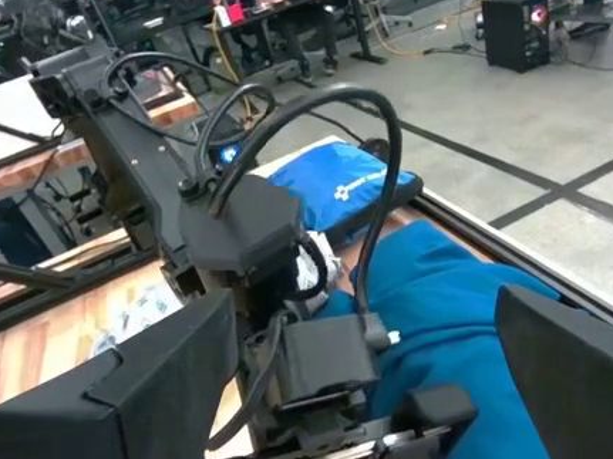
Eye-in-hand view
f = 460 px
What's the depth to the spot at (522,101)?
Options: 14.9 ft | 22.9 ft | 9.7 ft | 35.3 ft
Answer: 9.7 ft
is the spot at (443,85) nearer to camera compared to the spot at (501,141)
Options: Yes | No
Answer: No
Guess how far the spot at (410,46) is from the lens.
Options: 30.8 ft | 15.5 ft | 7.8 ft | 61.5 ft
Answer: 15.5 ft
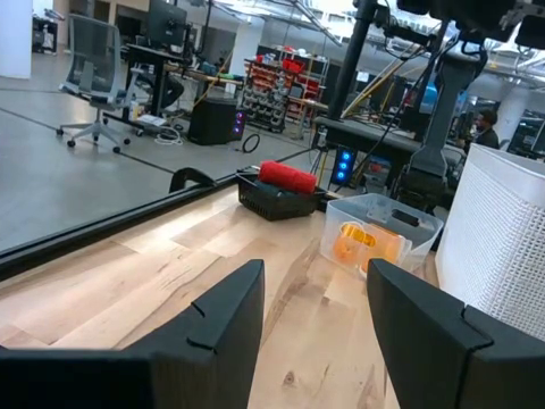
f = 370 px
What's the depth to the spot at (470,264)?
Options: 2.6 ft | 1.3 ft
Answer: 1.3 ft
is the spot at (134,274) nearer to camera compared to the spot at (89,81)
Options: Yes | No
Answer: Yes
Guess how far the spot at (478,320) is from the lens.
Answer: 0.2 ft.
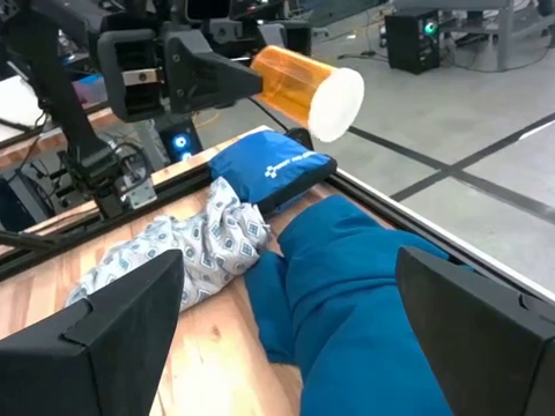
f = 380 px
What's the depth to the spot at (422,57)?
Options: 23.5 ft | 5.1 ft | 50.4 ft | 11.0 ft
Answer: 11.0 ft
is the spot at (331,126) nearer to camera compared to the spot at (508,373)
Options: No | Yes
Answer: No
Guess how far the spot at (422,80) is from the lens.
Options: 16.1 ft | 10.9 ft
Answer: 10.9 ft
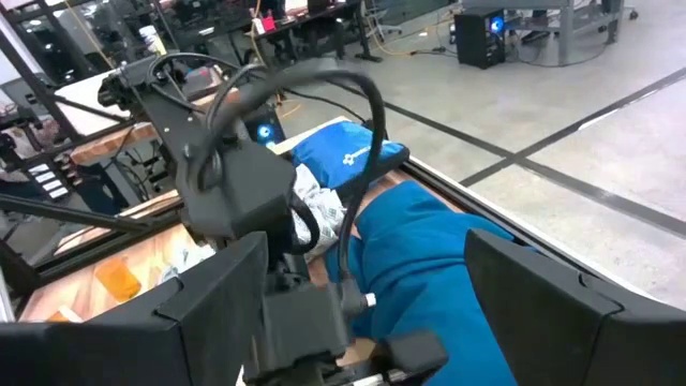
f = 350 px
What's the depth to the spot at (641,171)?
Options: 5.7 ft | 9.4 ft | 15.5 ft | 3.4 ft
Answer: 5.7 ft
is the spot at (299,103) nearer to camera compared to the spot at (657,180)
Options: No | Yes
Answer: No
Guess how far the spot at (552,144) is from the lens.
Options: 10.6 ft | 4.5 ft | 6.9 ft
Answer: 6.9 ft
